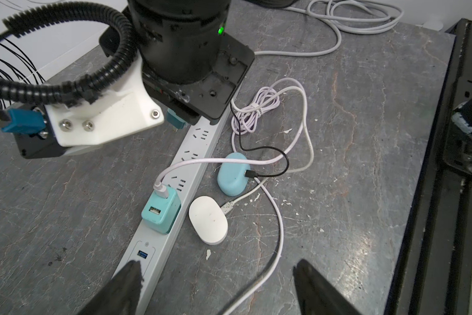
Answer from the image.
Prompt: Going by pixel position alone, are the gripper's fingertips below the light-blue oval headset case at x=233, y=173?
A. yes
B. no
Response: A.

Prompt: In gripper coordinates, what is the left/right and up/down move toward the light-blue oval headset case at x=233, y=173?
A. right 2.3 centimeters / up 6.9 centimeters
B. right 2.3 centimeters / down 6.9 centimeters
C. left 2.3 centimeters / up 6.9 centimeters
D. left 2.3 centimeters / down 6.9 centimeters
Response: B.

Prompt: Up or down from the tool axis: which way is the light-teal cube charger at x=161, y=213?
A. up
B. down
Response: B.

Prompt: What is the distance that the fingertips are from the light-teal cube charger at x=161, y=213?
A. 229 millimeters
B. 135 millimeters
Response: B.

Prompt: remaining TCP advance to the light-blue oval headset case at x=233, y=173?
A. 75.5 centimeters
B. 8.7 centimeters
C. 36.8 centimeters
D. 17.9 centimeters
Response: D.

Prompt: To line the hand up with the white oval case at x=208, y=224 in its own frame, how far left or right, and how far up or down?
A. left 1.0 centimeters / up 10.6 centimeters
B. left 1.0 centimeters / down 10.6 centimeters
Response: B.

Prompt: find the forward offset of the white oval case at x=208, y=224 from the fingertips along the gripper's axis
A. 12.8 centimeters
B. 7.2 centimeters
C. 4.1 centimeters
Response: A.

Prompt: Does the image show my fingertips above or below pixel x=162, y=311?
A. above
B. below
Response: A.

